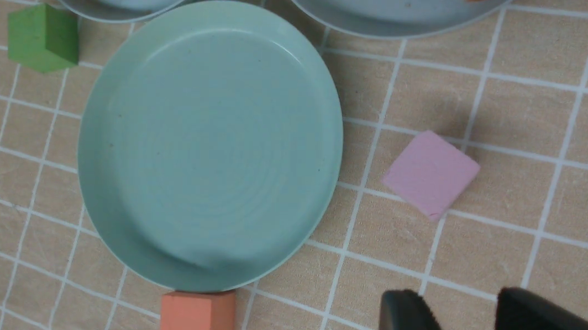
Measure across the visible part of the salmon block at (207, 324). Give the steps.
Physical size ≈ 4.7 cm
Edges: (160, 323), (234, 325)
Apparent size = √((234 − 160)² + (325 − 323)²) = 74 px
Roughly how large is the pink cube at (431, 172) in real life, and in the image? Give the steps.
Physical size ≈ 3.6 cm
Edges: (409, 202), (452, 145)
Apparent size = √((452 − 409)² + (202 − 145)²) = 71 px
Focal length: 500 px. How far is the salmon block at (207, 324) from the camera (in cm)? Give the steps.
Distance from the camera = focal length × physical size ÷ apparent size = 500 × 4.7 ÷ 74 = 31.8 cm
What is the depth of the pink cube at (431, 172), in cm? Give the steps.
Distance from the camera = focal length × physical size ÷ apparent size = 500 × 3.6 ÷ 71 = 25.4 cm
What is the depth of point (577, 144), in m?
0.263
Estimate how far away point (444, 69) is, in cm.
28.9
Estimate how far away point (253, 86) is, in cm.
32.7
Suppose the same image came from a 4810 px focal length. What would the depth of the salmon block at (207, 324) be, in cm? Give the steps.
Distance from the camera = focal length × physical size ÷ apparent size = 4810 × 4.7 ÷ 74 = 305.5 cm
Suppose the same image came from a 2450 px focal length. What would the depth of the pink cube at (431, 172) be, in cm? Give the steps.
Distance from the camera = focal length × physical size ÷ apparent size = 2450 × 3.6 ÷ 71 = 124.2 cm
